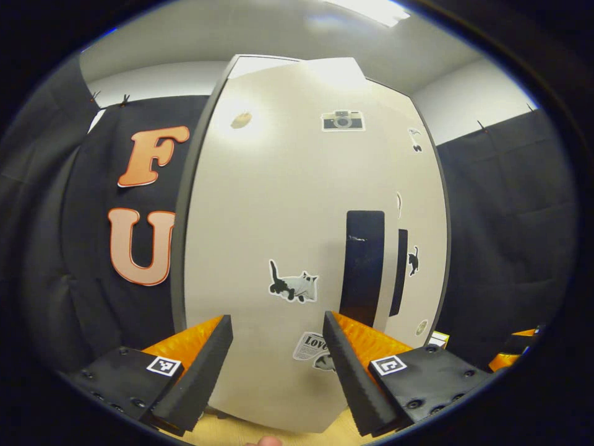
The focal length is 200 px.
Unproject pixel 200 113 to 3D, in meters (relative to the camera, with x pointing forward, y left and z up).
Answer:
(0.707, 0.434, 0.589)

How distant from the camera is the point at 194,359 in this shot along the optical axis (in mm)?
73

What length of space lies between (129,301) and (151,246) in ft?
1.039

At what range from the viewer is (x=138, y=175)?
0.562 m

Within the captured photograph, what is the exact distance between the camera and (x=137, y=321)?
539 millimetres

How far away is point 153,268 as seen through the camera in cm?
57.6

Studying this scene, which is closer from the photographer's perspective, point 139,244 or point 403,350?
point 403,350

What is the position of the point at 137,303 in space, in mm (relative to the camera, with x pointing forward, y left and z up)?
(545, 639, -376)

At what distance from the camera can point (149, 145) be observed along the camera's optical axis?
597 mm

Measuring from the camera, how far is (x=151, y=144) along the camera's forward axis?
602 mm

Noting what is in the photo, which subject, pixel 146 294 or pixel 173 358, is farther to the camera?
pixel 146 294

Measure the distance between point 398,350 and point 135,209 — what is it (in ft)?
2.684

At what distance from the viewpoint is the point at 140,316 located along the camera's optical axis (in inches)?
21.47

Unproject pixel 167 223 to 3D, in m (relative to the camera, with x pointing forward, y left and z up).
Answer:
(0.594, 0.455, -0.002)

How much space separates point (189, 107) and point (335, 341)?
1075mm

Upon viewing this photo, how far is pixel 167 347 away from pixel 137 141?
0.930 m

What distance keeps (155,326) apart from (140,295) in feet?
0.594

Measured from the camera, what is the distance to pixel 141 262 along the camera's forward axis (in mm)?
559

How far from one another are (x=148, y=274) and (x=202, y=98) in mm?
969

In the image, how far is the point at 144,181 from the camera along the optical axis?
56.9 cm

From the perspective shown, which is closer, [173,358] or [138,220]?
[173,358]
